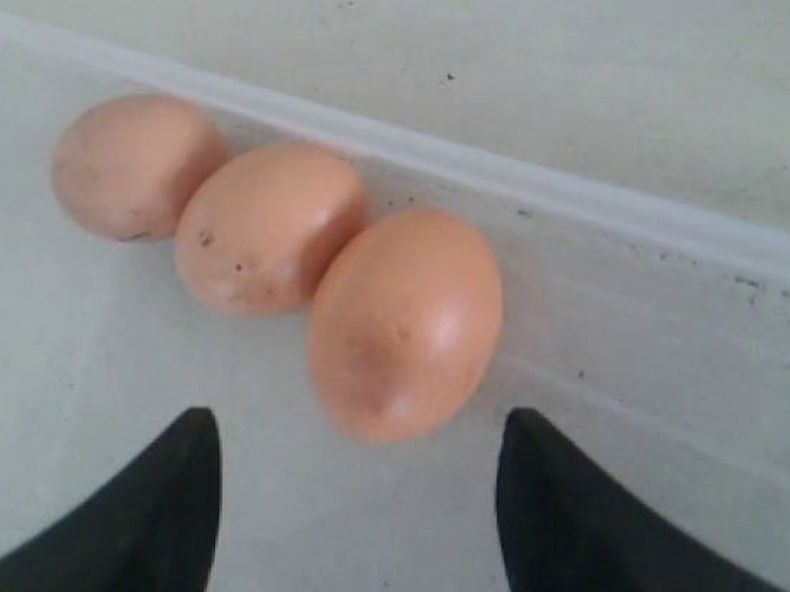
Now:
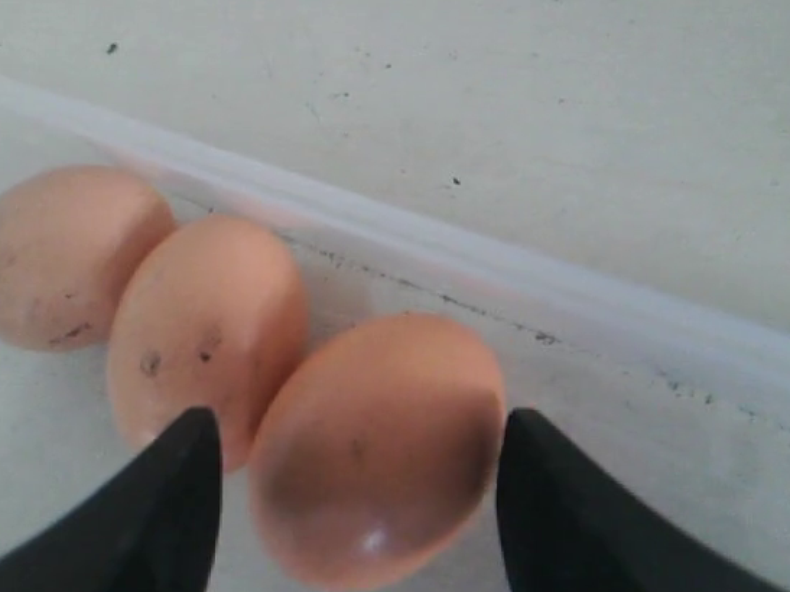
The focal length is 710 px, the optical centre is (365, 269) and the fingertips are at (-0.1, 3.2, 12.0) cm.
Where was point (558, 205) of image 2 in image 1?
[541, 92]
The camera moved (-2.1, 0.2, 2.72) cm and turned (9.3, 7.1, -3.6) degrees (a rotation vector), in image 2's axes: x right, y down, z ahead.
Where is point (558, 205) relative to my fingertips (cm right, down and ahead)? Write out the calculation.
Match in image 1: (541, 92)
Lens distortion: small
Corrected for the turn = (541, 92) rotated by (-9.3, -7.1, 3.6) degrees = (453, 221)
Disparity in x = 453 - 558 = -105 px
Pixels from centre = 453 - 365 = 88 px
Depth = (focal length * move right - pixels from centre * move ahead) / disparity = (710 * (-2.1) - 88 * 2.72) / (-105) = (-1491 - 239.36) / (-105) = -1730.36 / (-105) = 16.5 cm
Right of the camera = (x - centre x) * depth / focal length = (558 - 365) * 16.5 / 710 = 4.5 cm
Down from the camera = (y - centre y) * depth / focal length = (205 - 269) * 16.5 / 710 = -1.5 cm
Offset = (right, down, depth) - fingertips = (4.5, -1.5, 16.5) - (-0.1, 3.2, 12.0) = (4.6, -4.7, 4.5) cm
If I closed now, would that point be between the fingertips? no
